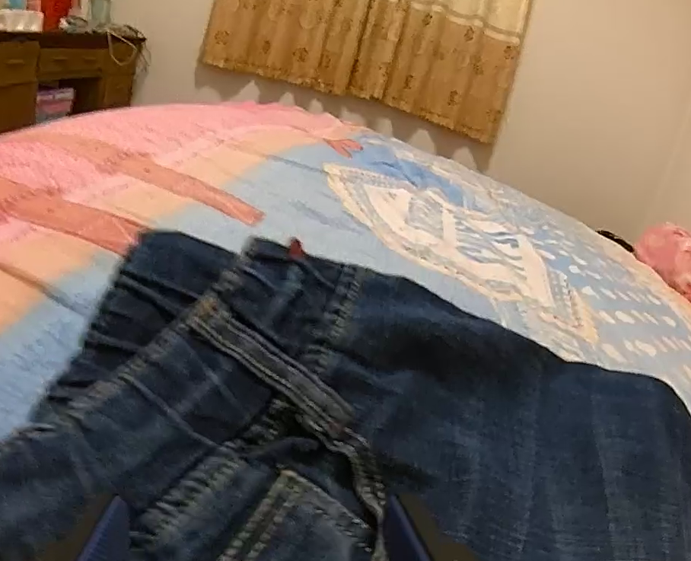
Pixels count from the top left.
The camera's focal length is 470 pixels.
point <149, 449> depth: 124 millimeters
measured depth of point <596, 275>: 665 millimeters
point <512, 46> range from camera: 1934 millimeters
distance from camera to point <627, 403>: 228 millimeters
nearest pick (point <157, 239>, point <202, 29>): point <157, 239>
